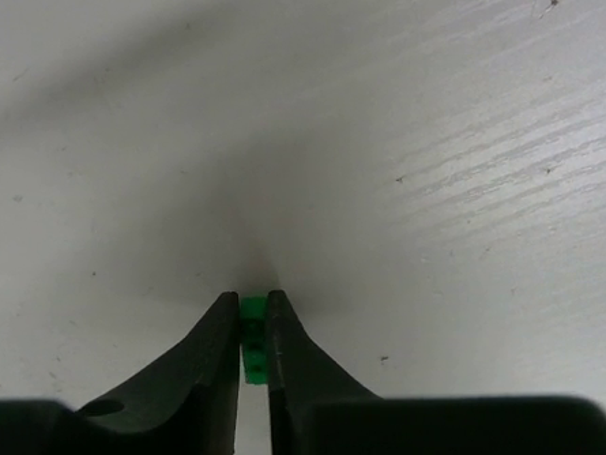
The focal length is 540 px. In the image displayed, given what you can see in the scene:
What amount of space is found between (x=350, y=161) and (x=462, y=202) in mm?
29

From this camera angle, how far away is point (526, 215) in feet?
0.440

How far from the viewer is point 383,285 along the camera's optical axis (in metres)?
0.146

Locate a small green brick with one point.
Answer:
(256,345)

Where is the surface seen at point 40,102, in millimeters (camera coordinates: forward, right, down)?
(128, -64, -30)

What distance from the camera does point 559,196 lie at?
0.431 ft

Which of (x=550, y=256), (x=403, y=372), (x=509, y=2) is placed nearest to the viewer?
(x=509, y=2)

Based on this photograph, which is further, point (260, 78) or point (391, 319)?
point (391, 319)

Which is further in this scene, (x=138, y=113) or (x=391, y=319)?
(x=391, y=319)

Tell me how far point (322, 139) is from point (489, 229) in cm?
4.8

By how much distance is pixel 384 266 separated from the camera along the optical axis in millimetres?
143

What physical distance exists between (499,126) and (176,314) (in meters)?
0.099

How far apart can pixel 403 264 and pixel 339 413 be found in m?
0.111

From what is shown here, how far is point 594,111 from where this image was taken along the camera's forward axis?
0.399ft

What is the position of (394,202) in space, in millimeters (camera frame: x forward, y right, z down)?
(134, 22, -6)

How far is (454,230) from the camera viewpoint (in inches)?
5.39

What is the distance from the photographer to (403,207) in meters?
0.135

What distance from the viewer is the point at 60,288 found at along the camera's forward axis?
15.3 cm
